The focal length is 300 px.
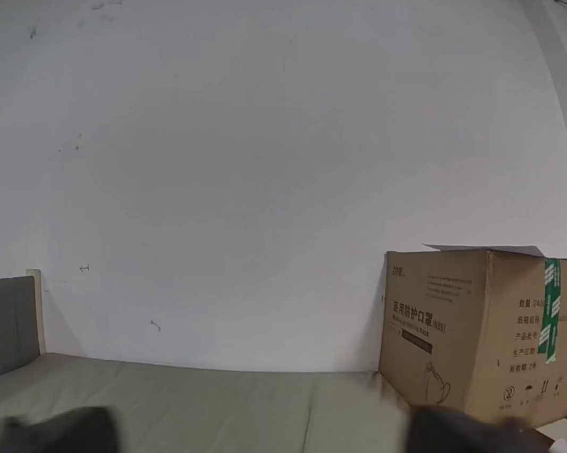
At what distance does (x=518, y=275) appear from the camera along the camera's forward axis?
22.92 inches

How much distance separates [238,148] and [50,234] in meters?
0.92

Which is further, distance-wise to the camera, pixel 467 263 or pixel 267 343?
pixel 267 343

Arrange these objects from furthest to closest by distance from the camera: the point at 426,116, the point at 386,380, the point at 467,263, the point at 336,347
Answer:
the point at 426,116 → the point at 336,347 → the point at 386,380 → the point at 467,263

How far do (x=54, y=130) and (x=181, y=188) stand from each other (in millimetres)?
757

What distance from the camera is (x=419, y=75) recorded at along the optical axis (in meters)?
1.27

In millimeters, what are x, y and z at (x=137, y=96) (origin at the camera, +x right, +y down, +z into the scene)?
(-625, -603, 1177)

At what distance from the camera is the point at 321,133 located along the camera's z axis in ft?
3.97

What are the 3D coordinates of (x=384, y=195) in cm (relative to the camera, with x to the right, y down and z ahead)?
(41.3, -13.4, 120.3)

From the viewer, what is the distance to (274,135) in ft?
3.92

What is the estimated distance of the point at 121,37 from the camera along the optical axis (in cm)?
120.7

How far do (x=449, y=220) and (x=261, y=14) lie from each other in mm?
1288

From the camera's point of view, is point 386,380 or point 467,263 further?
point 386,380

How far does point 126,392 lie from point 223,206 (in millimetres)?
758

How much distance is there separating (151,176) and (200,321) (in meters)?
0.62

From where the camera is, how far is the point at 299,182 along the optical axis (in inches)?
46.58

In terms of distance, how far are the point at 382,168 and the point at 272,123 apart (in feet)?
1.58

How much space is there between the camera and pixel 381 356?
1.11 meters

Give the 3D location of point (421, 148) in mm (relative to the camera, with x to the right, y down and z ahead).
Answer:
(605, -355, 1234)

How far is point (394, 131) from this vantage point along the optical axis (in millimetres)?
1232

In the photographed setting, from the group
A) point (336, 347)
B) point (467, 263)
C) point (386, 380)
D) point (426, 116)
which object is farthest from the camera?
point (426, 116)

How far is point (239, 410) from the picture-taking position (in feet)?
2.44
